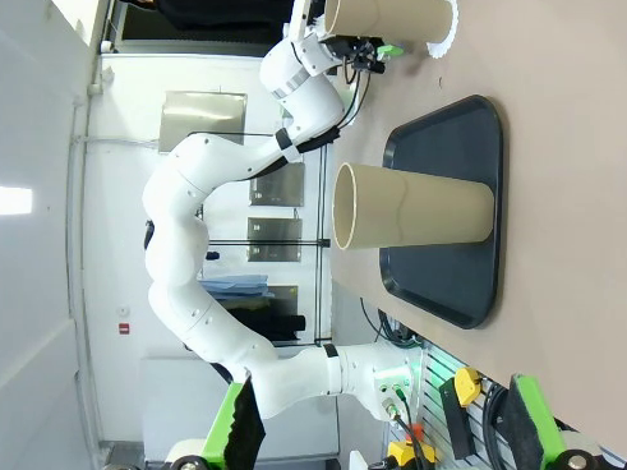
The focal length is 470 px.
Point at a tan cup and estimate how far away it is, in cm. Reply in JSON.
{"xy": [386, 208], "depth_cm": 42.7}
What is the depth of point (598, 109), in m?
0.333
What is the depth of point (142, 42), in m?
3.960
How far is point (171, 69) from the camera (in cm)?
401.9
